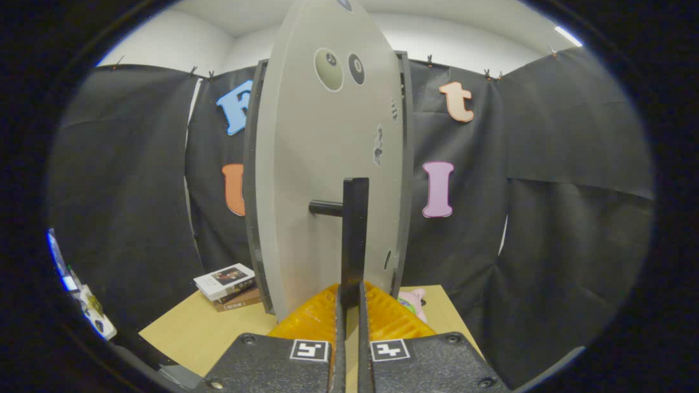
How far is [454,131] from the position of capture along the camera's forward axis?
36.41 inches

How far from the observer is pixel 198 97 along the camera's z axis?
0.918 metres

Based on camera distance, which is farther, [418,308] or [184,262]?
[184,262]

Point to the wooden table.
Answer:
(200, 335)

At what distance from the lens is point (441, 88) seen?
906mm

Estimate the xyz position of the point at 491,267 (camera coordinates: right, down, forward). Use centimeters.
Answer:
(86.5, 48.6, 95.6)

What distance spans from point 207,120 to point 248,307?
1198 mm

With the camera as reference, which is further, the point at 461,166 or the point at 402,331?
the point at 461,166

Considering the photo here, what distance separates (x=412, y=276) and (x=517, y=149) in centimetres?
101.1

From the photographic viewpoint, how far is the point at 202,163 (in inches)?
37.68

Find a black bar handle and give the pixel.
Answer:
(354, 226)

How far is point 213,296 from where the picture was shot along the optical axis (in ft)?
1.798

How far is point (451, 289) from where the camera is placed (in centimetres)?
100.9

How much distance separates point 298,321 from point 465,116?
3.947 feet

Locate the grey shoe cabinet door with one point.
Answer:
(322, 182)

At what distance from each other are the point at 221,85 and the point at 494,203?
6.071 feet

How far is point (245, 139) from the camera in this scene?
448 mm

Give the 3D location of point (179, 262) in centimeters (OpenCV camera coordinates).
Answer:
(-99.8, 43.3, 82.7)

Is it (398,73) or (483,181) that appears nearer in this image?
(398,73)

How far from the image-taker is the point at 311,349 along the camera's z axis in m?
0.058
